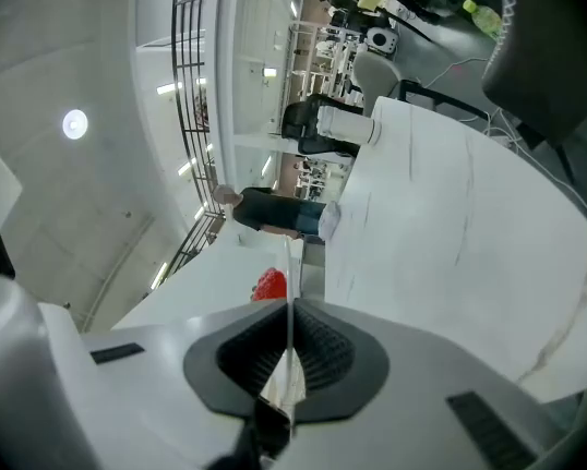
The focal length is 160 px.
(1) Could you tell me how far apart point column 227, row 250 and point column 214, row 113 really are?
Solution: ~8.0 feet
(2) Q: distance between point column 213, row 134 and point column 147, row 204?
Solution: ~11.9 feet
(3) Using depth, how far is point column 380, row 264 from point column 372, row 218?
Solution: ~0.4 feet
